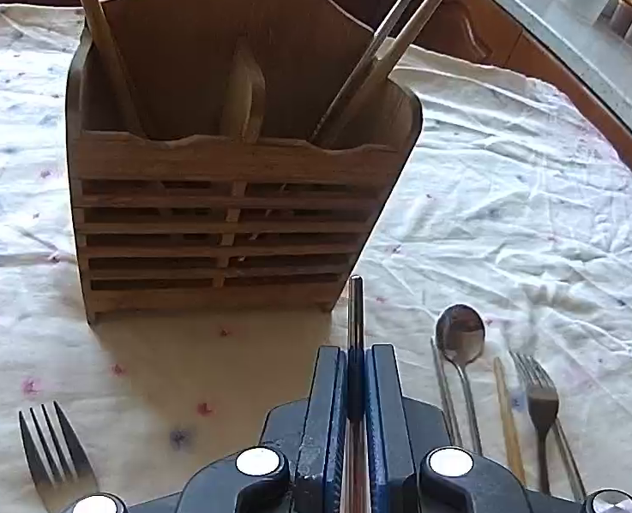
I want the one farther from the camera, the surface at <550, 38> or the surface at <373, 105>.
The surface at <550, 38>
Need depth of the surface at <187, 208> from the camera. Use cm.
22.2 cm
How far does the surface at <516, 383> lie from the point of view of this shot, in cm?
30.2 cm
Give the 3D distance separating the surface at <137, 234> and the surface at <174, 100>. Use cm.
6.6 cm
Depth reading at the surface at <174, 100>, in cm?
23.6 cm
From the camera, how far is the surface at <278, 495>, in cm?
7.5 cm
